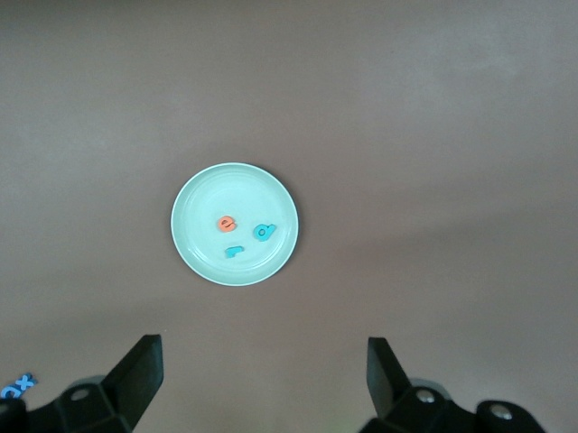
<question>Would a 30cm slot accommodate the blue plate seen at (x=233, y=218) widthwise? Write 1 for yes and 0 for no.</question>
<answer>1</answer>
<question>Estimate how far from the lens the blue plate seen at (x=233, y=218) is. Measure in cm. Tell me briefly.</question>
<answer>The blue plate seen at (x=233, y=218) sits 57cm from the camera.</answer>
